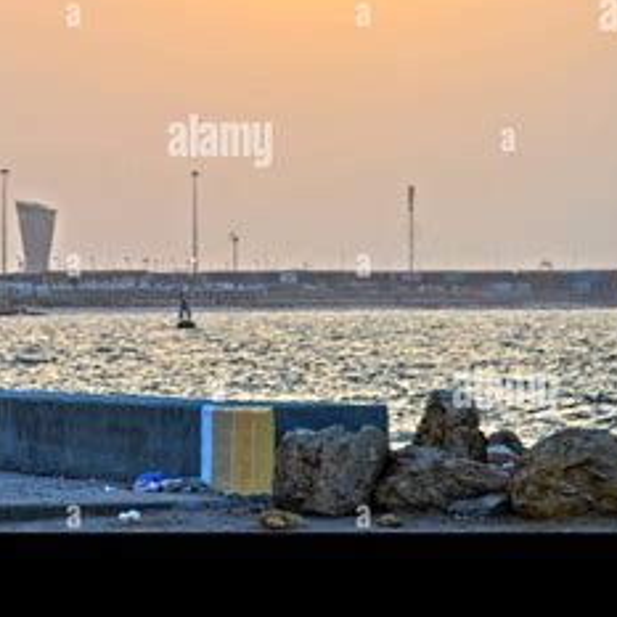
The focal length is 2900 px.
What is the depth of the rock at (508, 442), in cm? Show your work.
Endpoints: (486, 439), (525, 448)
Physical size ~ 39.8 cm
Apparent size = sqrt((525 - 486)**2 + (448 - 439)**2) = 40 px
Distance from the camera = focal length * physical size / apparent size = 2900 * 39.8 / 40 = 2885.5 cm
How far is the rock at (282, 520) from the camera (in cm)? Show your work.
Endpoints: (258, 520), (301, 520)
Physical size ~ 28.9 cm
Apparent size = 301 - 258 = 43 px
Distance from the camera = focal length * physical size / apparent size = 2900 * 28.9 / 43 = 1949.1 cm
